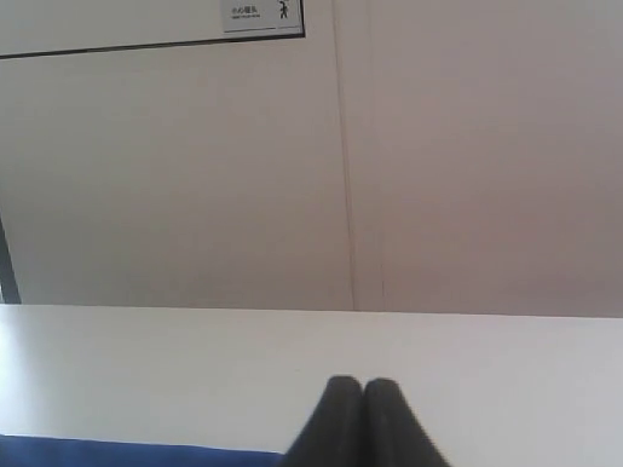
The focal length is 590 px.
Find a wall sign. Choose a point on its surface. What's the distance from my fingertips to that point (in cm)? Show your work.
Where the fingertips would meet: pixel (358, 425), depth: about 12.0 cm
Wall sign: pixel (240, 24), depth: about 78.8 cm
Ahead = object depth - fingertip depth = 78.8 - 12.0 = 66.8 cm
Right of the fingertips: about -15.9 cm
Down from the fingertips: about -35.0 cm
Total distance = sqrt(ahead^2 + right^2 + down^2) = sqrt(66.8^2 + (-15.9)^2 + (-35.0)^2) = 77.1 cm
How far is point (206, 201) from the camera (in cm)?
87.0
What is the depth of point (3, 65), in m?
0.86
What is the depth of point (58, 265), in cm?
94.9
